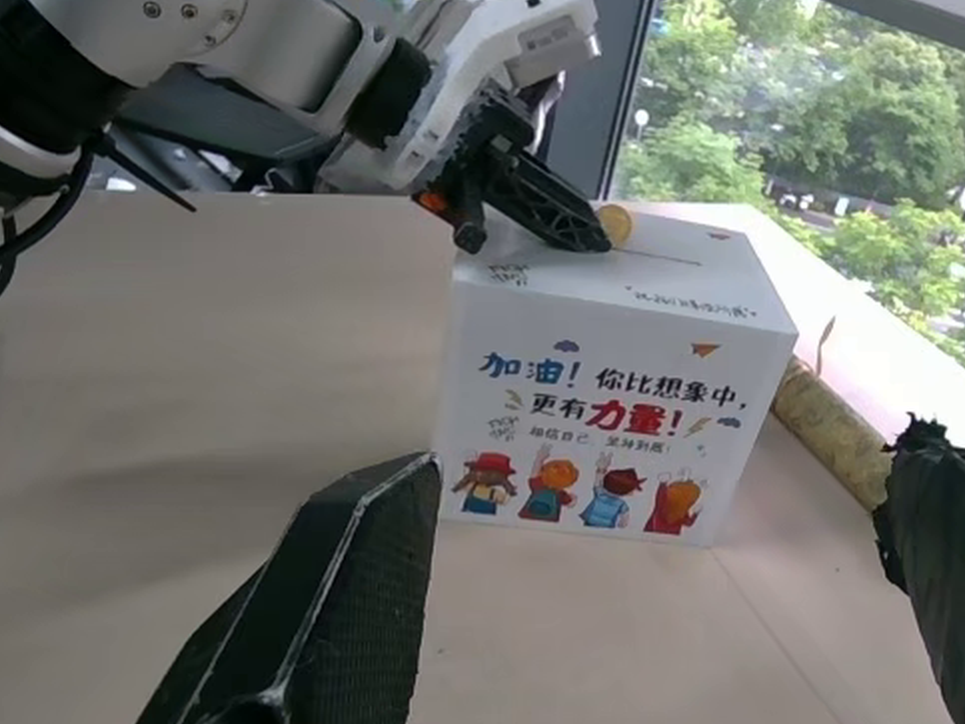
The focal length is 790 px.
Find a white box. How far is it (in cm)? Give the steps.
Pixel: (610, 379)
Edge pixels: (446, 354), (774, 392)
Apparent size = sqrt((774 - 446)^2 + (392 - 354)^2) = 330 px
Physical size ≈ 16.7 cm
Distance from the camera = focal length * physical size / apparent size = 790 * 16.7 / 330 = 40.0 cm
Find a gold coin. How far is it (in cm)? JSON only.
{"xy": [614, 219], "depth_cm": 43.2}
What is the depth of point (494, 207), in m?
0.391
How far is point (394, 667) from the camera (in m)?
0.082
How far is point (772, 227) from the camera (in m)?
0.856
